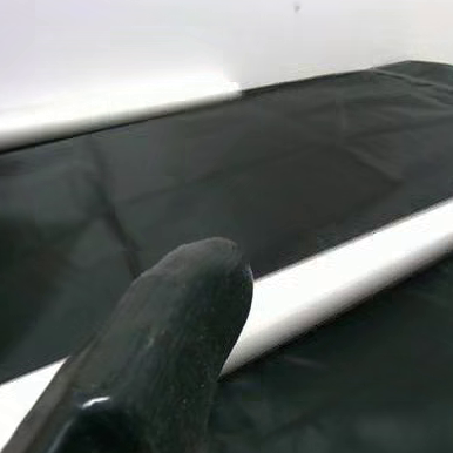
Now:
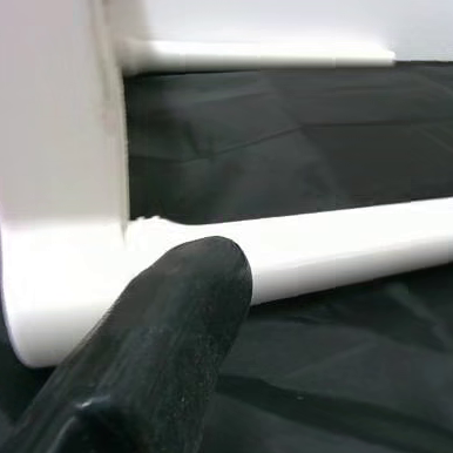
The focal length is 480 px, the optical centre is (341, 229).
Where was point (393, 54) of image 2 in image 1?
[237, 85]
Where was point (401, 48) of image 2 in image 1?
[242, 77]
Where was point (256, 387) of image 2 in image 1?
out of view
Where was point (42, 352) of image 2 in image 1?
out of view
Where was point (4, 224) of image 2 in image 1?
out of view
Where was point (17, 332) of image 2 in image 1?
out of view
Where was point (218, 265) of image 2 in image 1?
on the gripper
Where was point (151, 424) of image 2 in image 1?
on the gripper
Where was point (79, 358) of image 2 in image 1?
on the gripper
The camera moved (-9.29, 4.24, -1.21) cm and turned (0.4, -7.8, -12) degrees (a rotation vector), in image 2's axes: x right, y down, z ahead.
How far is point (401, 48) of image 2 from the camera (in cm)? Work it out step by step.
In image 1: (242, 77)
Lens distortion: small
With the camera's turn undone = (242, 77) rotated by (-0.4, 7.8, 12) degrees = (341, 73)
Disparity in x = 341 − 401 = -60 px
Pixels from centre = 341 − 341 = 0 px
Depth = (focal length × move right − pixels from centre × move ahead) / disparity = (480 × (-9.29) − 0 × (-1.21)) / (-60) = (-4459.2 − 0) / (-60) = -4459.2 / (-60) = 74.3 cm
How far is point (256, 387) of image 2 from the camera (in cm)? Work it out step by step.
In image 1: out of view, so can't triangulate
Depth by eye ≈ 16.2 cm
